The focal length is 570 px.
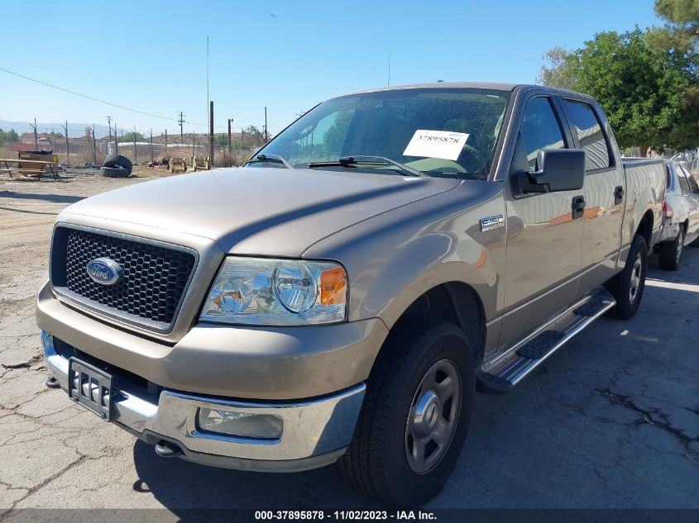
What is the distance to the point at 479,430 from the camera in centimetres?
327

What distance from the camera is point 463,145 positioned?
3072mm

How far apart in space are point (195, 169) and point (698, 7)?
22.3 m

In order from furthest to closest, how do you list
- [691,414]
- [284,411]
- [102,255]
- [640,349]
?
[640,349]
[691,414]
[102,255]
[284,411]

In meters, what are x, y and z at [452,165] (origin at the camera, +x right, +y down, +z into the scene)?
(0.55, -0.51, 3.02)

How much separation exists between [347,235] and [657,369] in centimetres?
330

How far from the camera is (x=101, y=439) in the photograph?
10.1 feet

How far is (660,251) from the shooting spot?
26.6 feet

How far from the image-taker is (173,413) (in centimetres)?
202

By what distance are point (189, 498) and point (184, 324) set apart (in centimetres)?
103

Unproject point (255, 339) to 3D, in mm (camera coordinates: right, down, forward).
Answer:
(-323, 269, 1938)

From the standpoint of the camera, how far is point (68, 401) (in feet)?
11.5

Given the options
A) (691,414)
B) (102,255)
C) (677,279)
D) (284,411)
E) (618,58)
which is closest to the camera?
(284,411)

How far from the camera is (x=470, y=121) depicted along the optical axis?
3197mm

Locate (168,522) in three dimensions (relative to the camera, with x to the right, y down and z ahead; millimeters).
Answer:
(-775, 1119, 2424)

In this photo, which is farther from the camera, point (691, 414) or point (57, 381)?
point (691, 414)

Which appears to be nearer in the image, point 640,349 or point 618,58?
point 640,349

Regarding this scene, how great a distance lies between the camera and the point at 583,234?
12.6 feet

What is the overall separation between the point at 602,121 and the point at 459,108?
1.98m

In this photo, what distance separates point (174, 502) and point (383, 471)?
1.02 meters

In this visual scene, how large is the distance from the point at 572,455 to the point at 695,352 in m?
2.36

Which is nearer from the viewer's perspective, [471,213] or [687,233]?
[471,213]

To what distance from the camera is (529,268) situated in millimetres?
3180
